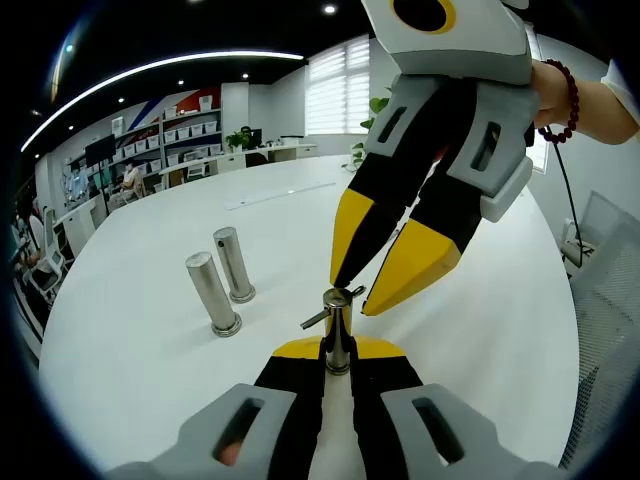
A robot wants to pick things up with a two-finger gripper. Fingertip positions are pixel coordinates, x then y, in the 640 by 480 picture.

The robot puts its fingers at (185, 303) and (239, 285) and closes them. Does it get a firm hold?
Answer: Yes

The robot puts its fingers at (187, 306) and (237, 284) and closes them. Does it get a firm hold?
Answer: Yes

